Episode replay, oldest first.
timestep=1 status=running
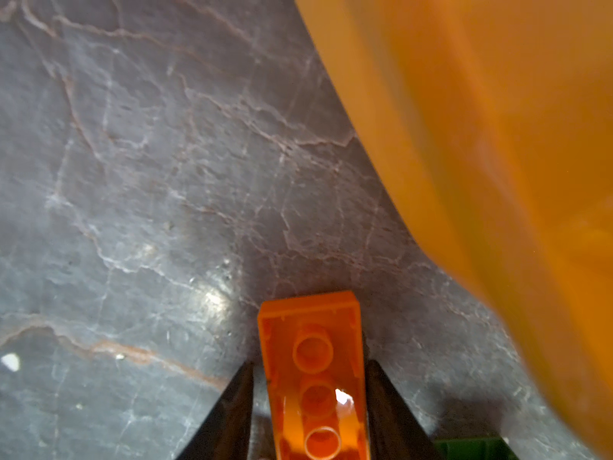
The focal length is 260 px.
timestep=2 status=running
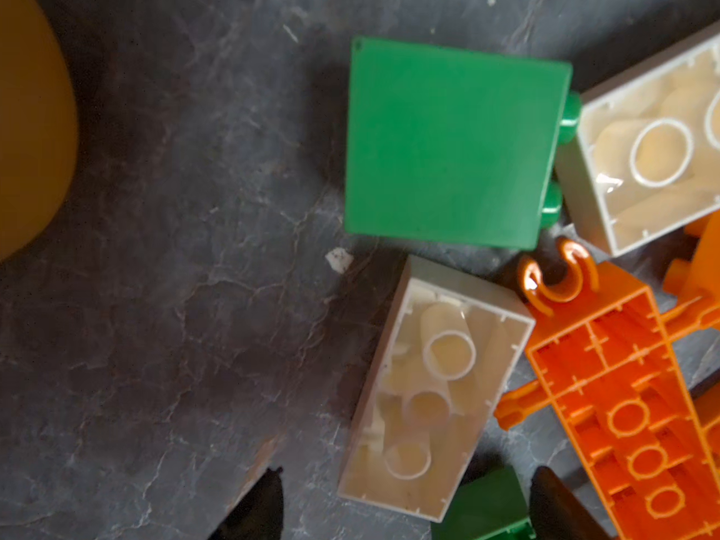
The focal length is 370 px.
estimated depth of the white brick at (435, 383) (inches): 3.7
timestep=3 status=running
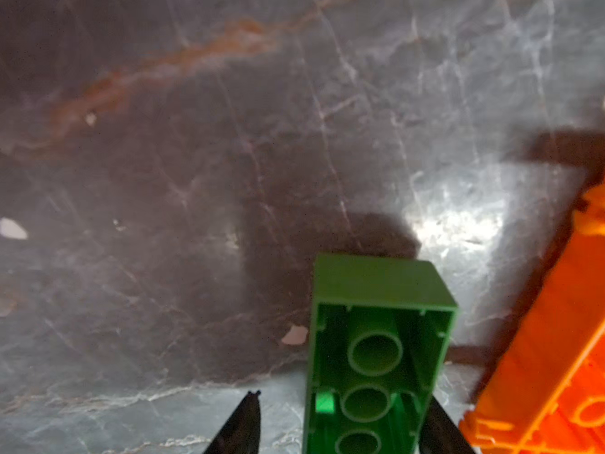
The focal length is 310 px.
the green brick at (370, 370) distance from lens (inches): 2.8
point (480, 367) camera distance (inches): 3.9
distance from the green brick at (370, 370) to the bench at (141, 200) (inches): 2.7
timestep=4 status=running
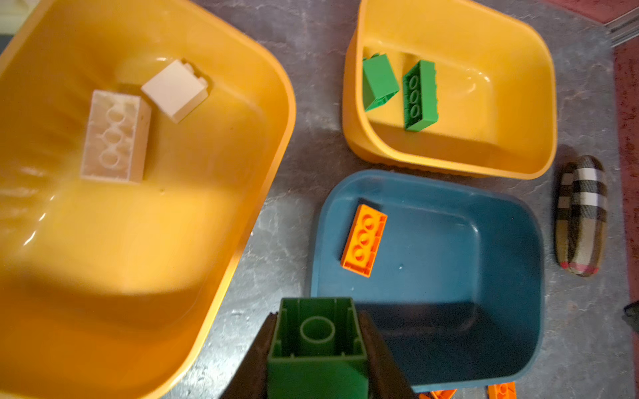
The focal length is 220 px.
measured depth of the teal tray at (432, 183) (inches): 7.8
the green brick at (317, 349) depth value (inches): 3.2
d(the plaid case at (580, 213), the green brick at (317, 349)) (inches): 16.7
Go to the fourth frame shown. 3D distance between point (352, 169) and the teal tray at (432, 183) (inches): 3.3
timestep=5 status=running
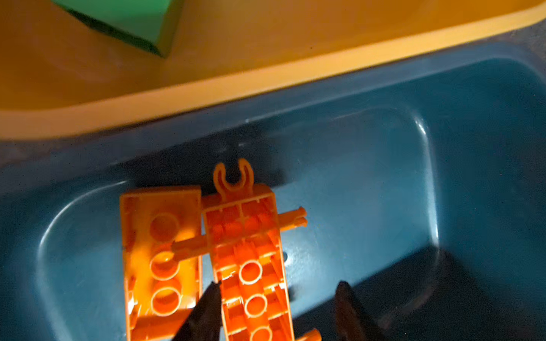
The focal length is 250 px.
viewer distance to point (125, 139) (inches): 2.3
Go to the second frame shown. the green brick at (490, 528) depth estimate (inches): 4.2
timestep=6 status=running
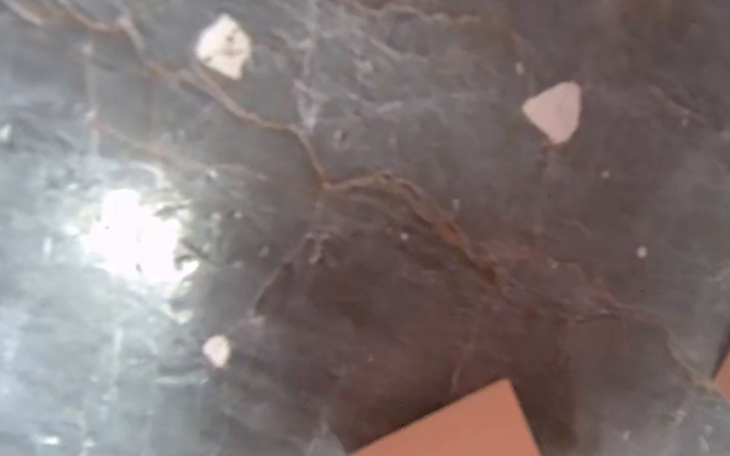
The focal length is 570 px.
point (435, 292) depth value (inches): 3.6
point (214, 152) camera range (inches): 3.4
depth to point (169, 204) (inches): 3.5
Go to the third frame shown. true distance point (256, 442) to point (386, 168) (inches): 3.3
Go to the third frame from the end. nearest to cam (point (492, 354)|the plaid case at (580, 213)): point (492, 354)
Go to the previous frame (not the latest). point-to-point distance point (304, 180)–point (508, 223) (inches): 4.4
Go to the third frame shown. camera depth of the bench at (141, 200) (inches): 3.3
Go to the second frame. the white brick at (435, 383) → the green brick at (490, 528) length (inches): 2.0
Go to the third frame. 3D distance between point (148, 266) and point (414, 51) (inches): 3.4
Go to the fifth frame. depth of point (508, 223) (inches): 5.4
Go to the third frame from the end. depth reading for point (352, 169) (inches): 9.9
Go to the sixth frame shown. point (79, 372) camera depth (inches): 3.8
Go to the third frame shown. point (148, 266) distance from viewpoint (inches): 3.6
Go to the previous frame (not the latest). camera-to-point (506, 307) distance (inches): 5.8
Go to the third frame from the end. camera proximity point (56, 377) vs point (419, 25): point (56, 377)
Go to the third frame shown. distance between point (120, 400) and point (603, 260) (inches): 5.9
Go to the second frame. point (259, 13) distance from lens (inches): 3.6
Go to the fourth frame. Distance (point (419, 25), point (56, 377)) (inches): 15.9
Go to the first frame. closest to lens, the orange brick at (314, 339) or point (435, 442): orange brick at (314, 339)
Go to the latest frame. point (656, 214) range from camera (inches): 3.5
